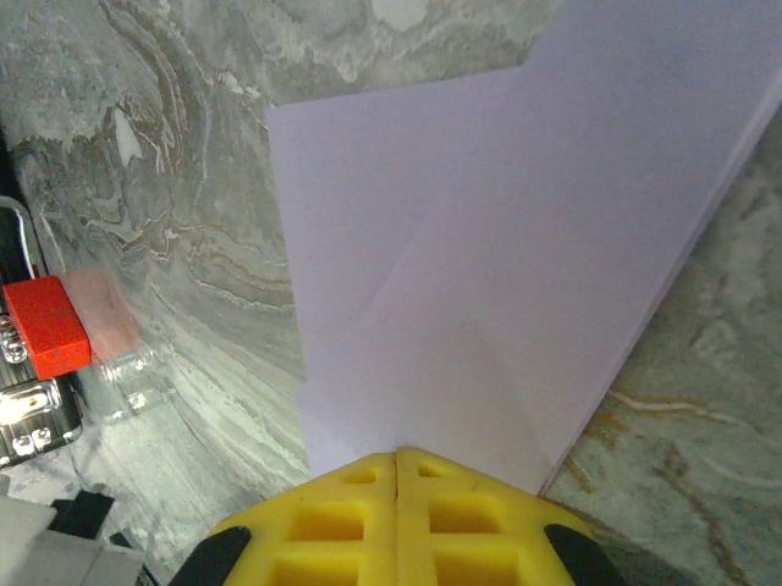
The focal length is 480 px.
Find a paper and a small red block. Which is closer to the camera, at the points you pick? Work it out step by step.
Paper: pixel (493, 228), depth: about 6.5 cm
Small red block: pixel (44, 316), depth: about 29.8 cm
Comparison: 6.5 < 29.8
Answer: paper
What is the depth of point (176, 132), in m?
0.127
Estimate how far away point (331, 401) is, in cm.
10.8
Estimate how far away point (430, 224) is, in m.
0.073
